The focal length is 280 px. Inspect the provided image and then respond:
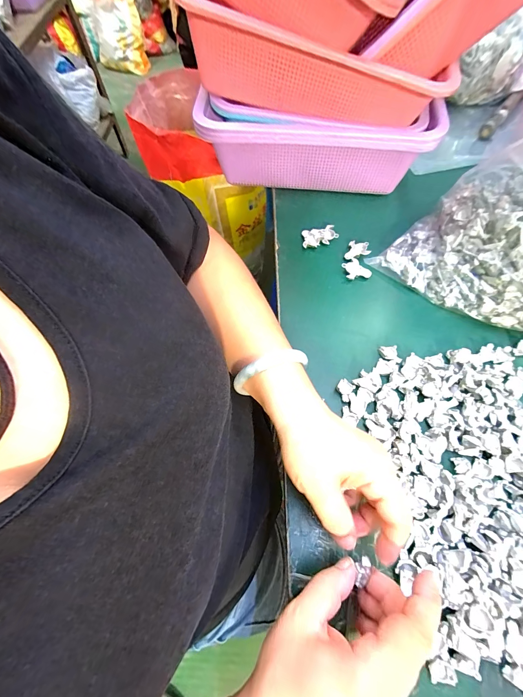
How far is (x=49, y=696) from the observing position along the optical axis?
92 mm

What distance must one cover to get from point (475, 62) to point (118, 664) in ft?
2.60

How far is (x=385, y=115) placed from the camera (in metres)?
0.36

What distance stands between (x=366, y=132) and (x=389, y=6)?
0.10 m

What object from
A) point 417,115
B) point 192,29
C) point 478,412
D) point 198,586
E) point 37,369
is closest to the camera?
point 37,369

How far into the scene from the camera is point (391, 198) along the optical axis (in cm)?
44.3

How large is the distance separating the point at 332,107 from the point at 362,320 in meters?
0.25

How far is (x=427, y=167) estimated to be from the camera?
1.560 ft

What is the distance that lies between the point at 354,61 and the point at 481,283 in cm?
24.8

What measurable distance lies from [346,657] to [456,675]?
11.7cm

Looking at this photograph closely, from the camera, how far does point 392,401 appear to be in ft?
0.89

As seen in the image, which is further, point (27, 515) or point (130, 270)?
point (130, 270)

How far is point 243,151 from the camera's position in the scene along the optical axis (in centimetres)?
37.5

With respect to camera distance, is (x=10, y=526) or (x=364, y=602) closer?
(x=10, y=526)

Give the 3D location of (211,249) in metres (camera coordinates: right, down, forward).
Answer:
(-0.047, -0.089, 0.272)

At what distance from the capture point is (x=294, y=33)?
0.29 metres

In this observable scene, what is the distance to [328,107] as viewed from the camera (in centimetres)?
35.6

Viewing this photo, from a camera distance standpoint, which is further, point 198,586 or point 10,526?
point 198,586

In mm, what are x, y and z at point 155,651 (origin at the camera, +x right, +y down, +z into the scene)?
(-50, 145, 119)

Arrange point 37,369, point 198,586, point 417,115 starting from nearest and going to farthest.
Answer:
point 37,369
point 198,586
point 417,115

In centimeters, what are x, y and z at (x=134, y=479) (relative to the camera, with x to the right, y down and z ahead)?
(-6.2, 6.6, 13.1)

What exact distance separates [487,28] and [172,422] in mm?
468

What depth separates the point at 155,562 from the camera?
0.427 feet
